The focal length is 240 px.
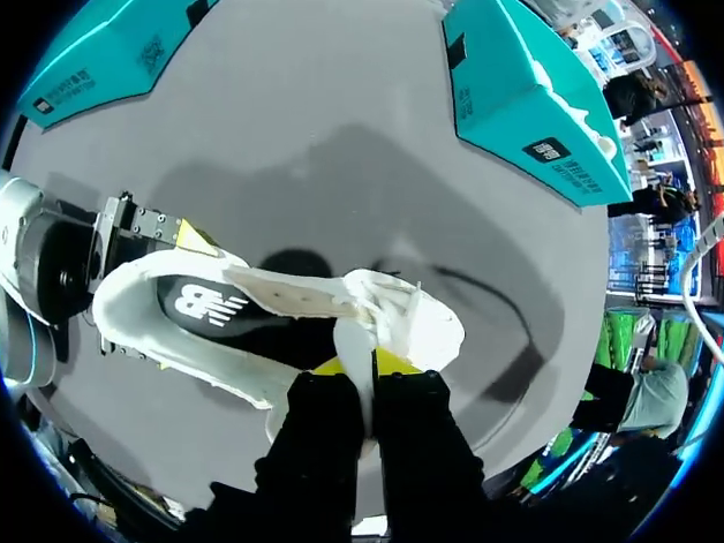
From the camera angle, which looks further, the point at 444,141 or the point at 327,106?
the point at 444,141

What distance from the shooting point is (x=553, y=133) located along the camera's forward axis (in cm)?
17.8

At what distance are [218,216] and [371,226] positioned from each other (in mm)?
147

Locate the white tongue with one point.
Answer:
(354, 351)

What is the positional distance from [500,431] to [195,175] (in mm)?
573

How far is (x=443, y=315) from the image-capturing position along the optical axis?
0.640 feet

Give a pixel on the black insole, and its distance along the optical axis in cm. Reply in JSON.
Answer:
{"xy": [215, 308], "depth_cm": 16.1}

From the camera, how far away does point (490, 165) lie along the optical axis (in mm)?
273

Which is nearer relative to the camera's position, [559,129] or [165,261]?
[165,261]

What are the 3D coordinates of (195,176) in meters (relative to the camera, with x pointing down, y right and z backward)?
(-0.089, -0.162, -0.183)

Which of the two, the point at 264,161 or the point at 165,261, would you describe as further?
the point at 264,161

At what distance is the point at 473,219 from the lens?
26.6 cm

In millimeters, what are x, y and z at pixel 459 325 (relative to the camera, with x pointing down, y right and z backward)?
(49, 86, -202)

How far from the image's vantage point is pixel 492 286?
28.0cm

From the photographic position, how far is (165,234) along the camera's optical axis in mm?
136

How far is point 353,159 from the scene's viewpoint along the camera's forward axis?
0.737 ft

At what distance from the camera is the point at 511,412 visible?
31.7 centimetres

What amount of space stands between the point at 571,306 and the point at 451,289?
0.33 metres

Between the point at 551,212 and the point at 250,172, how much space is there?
0.45 metres
